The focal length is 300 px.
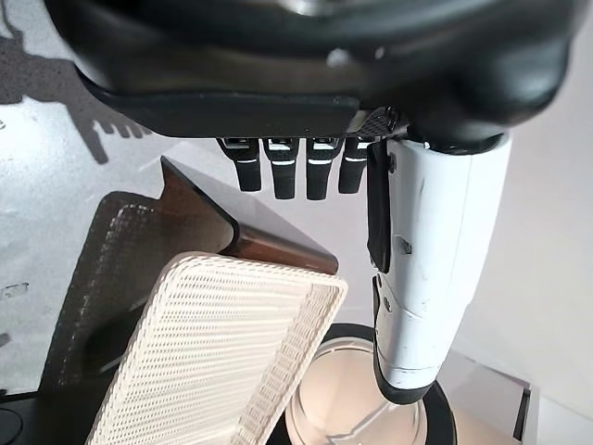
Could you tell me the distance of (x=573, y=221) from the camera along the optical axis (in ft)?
3.096

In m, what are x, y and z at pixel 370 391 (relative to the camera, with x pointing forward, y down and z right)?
(0.644, 0.370, 0.138)

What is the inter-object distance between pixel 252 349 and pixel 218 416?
132 mm

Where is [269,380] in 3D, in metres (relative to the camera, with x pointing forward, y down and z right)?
(0.517, 0.278, -0.063)

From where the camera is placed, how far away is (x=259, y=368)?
19.78 inches

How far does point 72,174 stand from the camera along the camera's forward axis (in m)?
0.461

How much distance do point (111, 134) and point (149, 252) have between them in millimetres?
218

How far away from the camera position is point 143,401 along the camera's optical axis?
35.6cm

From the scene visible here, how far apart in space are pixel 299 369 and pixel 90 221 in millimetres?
422

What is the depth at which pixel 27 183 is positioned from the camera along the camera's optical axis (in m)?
0.425

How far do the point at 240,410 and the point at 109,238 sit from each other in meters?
0.374

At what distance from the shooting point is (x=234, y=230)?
372 millimetres

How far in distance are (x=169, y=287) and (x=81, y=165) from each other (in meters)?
0.306

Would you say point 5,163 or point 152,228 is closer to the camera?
point 5,163

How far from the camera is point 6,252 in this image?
42.7cm

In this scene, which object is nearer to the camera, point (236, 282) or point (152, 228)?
point (236, 282)

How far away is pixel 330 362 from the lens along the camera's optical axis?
64.0 centimetres

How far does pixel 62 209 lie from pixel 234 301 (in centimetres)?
31.6

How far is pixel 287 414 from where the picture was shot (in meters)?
0.542

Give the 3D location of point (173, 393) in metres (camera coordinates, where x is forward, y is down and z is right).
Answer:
(0.386, 0.225, -0.170)
